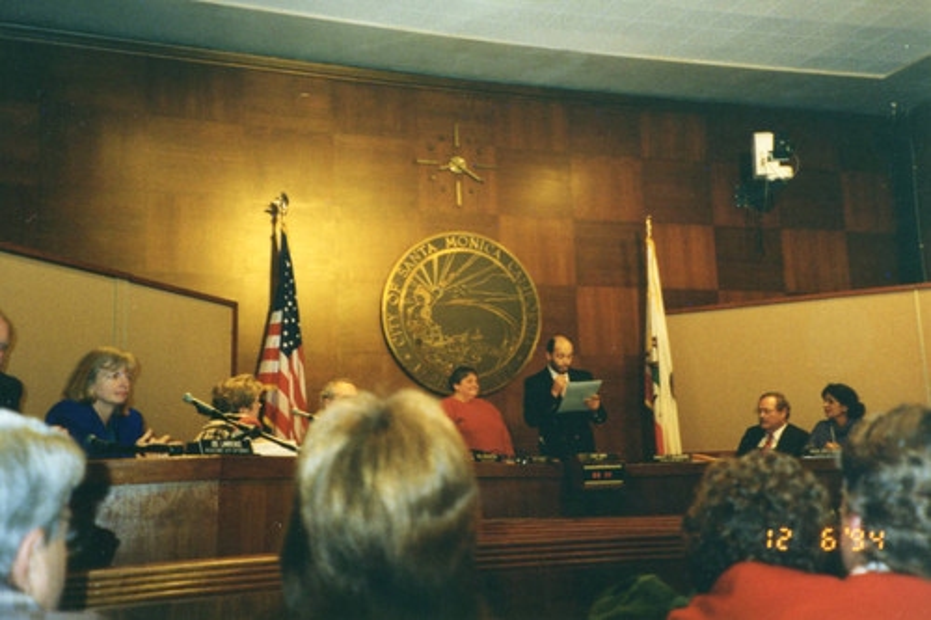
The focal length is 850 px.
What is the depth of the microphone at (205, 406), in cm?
297.1
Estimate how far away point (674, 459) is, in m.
4.301
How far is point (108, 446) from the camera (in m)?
3.088
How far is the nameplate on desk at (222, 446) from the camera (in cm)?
323.0
